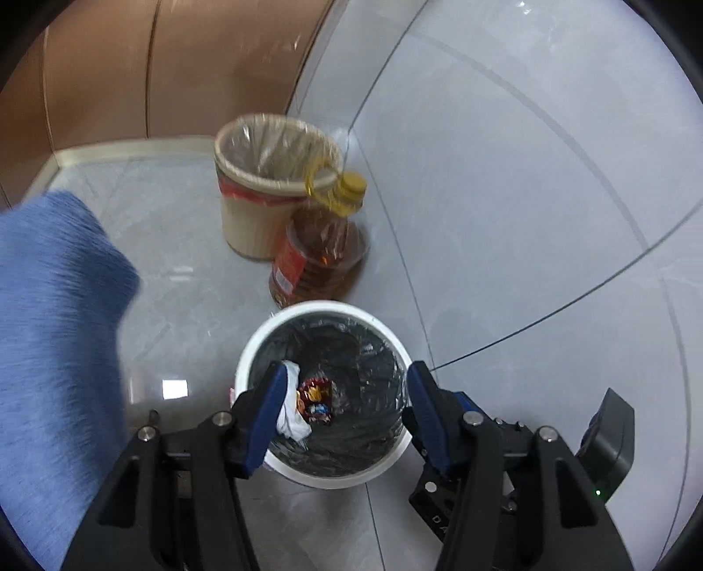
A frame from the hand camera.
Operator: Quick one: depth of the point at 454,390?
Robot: 313 millimetres
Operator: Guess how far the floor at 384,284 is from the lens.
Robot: 471 millimetres
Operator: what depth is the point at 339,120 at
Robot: 578 millimetres
